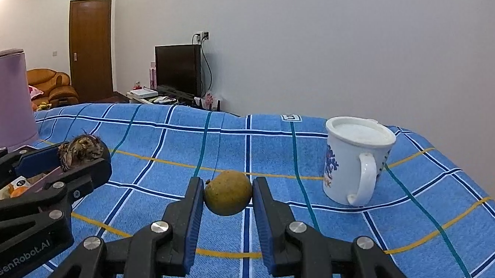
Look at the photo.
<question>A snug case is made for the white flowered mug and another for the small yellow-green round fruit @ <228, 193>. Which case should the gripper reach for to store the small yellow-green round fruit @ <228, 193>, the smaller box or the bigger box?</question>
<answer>the smaller box</answer>
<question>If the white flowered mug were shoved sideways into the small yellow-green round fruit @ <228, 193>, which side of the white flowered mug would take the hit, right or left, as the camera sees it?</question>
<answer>left</answer>
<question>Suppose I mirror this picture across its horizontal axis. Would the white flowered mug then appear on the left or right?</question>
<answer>right</answer>
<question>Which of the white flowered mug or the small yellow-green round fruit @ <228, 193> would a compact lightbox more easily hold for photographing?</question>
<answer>the small yellow-green round fruit</answer>
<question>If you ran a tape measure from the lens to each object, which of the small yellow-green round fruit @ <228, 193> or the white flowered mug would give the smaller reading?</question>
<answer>the small yellow-green round fruit</answer>
